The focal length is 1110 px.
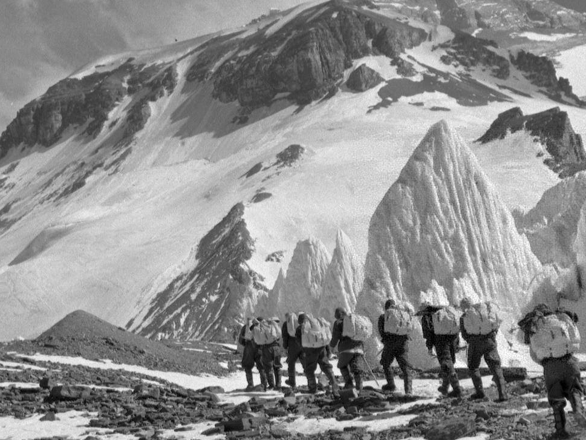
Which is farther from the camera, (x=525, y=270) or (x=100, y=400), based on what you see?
(x=525, y=270)

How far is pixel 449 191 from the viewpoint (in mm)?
51293

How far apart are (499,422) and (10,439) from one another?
793 cm

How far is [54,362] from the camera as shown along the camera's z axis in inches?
1296

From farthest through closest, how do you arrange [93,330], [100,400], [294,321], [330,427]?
[93,330], [294,321], [100,400], [330,427]

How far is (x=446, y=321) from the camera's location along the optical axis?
2103cm

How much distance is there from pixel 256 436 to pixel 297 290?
50122 millimetres

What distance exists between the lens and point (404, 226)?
4961 cm

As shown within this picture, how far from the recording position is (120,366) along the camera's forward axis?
35673 mm

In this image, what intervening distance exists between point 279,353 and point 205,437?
13.3 m

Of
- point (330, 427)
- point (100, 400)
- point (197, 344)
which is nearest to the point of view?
point (330, 427)

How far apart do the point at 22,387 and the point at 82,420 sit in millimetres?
4514

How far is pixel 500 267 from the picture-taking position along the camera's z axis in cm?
5123

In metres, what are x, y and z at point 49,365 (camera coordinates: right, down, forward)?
(-6.93, 4.15, 31.76)

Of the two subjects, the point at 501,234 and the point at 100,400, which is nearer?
the point at 100,400

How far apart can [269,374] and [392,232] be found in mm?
21927

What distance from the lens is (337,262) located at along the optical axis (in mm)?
57903

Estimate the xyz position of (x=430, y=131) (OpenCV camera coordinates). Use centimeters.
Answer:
(649, -417, 5265)

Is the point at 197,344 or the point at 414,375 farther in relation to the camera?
the point at 197,344

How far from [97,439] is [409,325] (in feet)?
23.0

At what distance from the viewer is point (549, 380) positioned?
1497 centimetres

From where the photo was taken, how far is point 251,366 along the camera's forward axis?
29267 millimetres

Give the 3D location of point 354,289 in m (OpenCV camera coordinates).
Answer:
(3.14, 3.57, 57.45)
